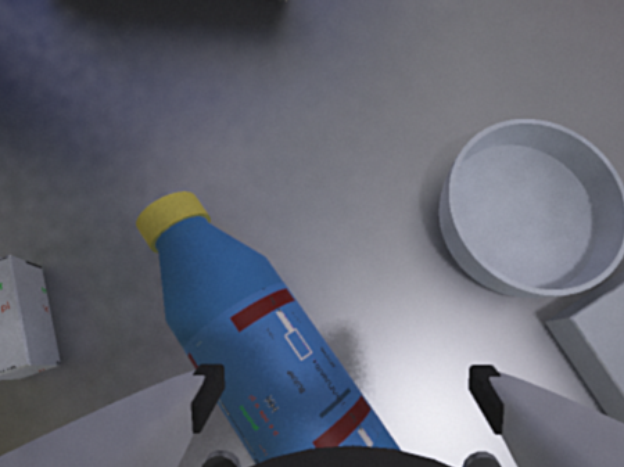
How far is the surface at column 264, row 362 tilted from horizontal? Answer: Approximately 2 degrees
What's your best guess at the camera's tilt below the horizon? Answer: Approximately 73 degrees
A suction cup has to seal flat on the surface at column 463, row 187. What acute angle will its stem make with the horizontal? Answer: Approximately 90 degrees
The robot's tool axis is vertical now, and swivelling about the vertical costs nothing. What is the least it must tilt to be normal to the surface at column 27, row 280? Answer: Approximately 90 degrees
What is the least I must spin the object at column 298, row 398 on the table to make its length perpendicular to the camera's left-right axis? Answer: Approximately 38 degrees
